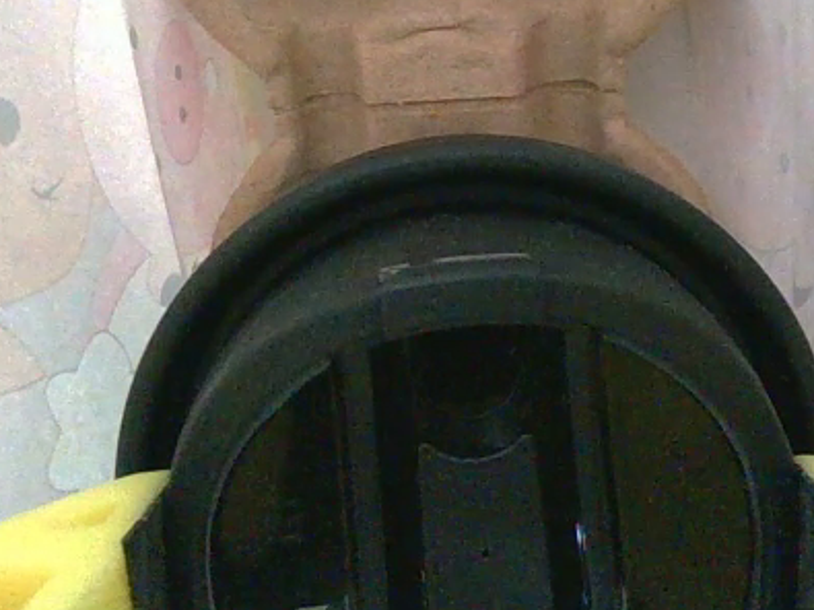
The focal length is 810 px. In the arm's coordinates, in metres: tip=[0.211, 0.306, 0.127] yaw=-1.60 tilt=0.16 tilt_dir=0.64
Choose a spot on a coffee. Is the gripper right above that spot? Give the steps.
Coffee: at (485, 378)
Where the gripper would land: (484, 507)
Error right in the image ≈ 0.000 m
Error up in the image ≈ 0.020 m
Image right, in the arm's axes = (cos(yaw), sin(yaw)) = (cos(-1.60), sin(-1.60)) = (-0.029, -1.000)
Image up, in the arm's axes = (-sin(yaw), cos(yaw)) = (1.000, -0.029)
Move = error right × image right + error up × image up = 0.000 × (-0.029, -1.000) + 0.020 × (1.000, -0.029) = (0.020, -0.001) m
Goal = tip + move = (0.211, 0.306) + (0.020, -0.001) = (0.231, 0.305) m
Length of the move = √(0.020² + (-0.001)²) = 0.02002 m
Lined up (within 0.02 m)? 0.02002 ≥ 0.02, so no
